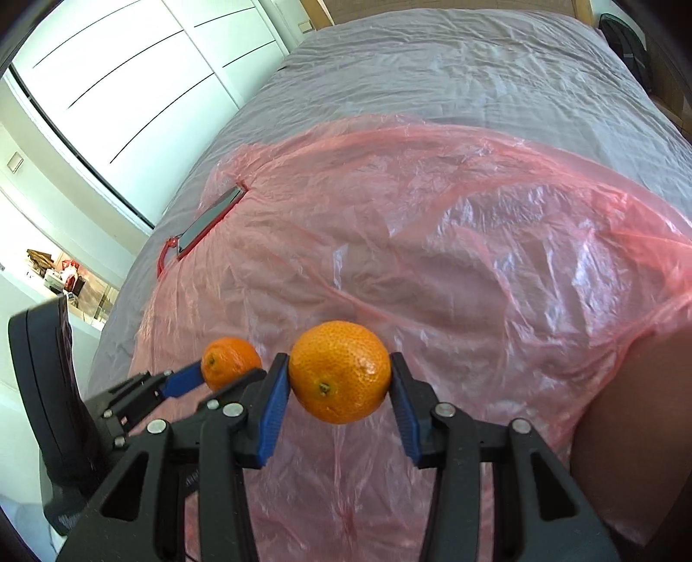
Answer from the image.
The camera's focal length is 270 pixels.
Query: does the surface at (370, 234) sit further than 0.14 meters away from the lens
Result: yes
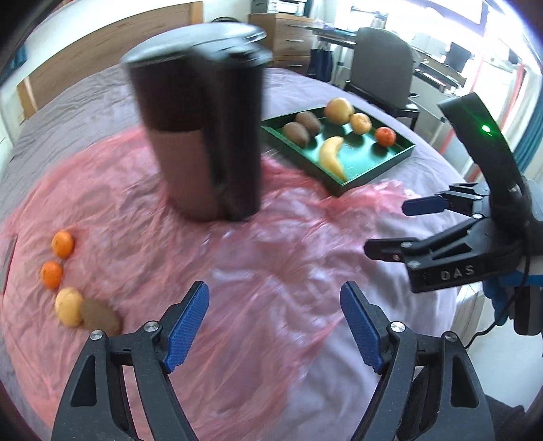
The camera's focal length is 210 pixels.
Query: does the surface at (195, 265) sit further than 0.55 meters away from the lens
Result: no
